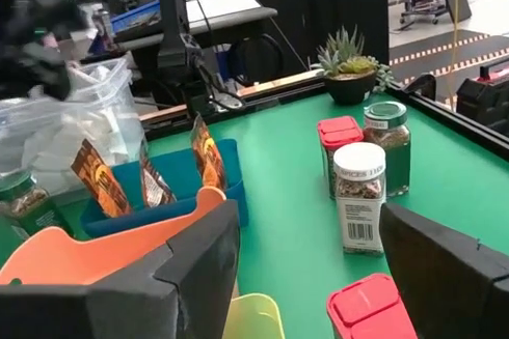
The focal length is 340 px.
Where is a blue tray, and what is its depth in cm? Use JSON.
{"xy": [173, 164], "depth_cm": 47.1}
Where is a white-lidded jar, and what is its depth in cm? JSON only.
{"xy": [357, 156], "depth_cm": 29.7}
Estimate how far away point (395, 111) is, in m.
0.359
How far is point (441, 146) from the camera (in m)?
0.487
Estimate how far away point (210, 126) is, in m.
0.707
